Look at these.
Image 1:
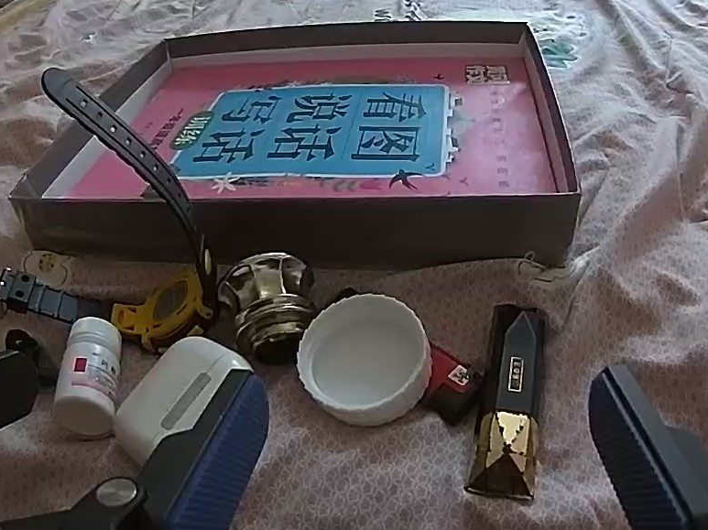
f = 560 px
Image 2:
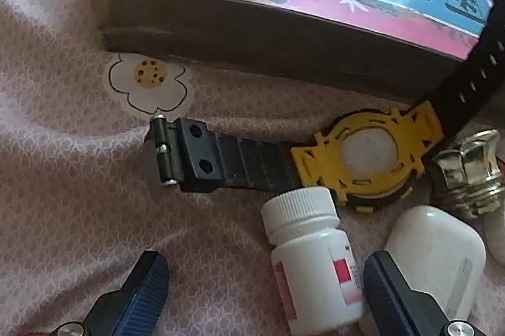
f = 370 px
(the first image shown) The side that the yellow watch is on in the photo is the left.
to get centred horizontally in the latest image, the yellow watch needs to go left.
